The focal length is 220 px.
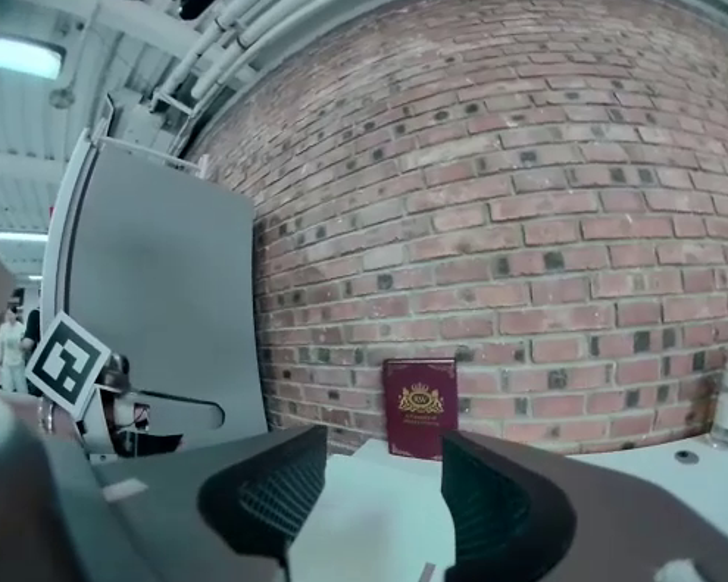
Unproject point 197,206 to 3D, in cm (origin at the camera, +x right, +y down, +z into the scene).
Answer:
(-46.0, -24.4, 53.6)

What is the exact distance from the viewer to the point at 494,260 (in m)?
0.405

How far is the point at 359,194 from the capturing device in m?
0.581

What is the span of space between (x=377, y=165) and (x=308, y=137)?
348 millimetres

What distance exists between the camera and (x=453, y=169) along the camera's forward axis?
460 mm

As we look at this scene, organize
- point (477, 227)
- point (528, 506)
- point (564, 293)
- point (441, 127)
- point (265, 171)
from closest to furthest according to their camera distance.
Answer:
point (528, 506) < point (564, 293) < point (477, 227) < point (441, 127) < point (265, 171)

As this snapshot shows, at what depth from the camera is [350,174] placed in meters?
0.604

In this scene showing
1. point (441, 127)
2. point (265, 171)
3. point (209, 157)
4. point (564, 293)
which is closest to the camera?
point (564, 293)

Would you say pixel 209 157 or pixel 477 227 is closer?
pixel 477 227

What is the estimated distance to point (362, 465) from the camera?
0.315m

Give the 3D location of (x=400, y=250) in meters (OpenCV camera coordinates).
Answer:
(0.084, -0.095, 0.508)

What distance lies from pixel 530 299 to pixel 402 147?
474 millimetres

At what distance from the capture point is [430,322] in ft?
1.510

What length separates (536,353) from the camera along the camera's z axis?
1.133 feet

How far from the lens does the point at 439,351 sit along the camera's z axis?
0.444 m

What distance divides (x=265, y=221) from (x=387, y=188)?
48.1cm

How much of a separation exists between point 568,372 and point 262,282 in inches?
35.27

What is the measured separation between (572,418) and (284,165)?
1.104 m

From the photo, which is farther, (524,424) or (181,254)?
(181,254)

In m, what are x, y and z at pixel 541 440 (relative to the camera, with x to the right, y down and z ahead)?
(0.363, 0.297, 0.308)

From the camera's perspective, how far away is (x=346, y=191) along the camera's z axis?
23.76 inches

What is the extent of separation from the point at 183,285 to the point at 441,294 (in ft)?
2.058

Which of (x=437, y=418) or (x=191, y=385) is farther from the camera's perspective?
(x=191, y=385)
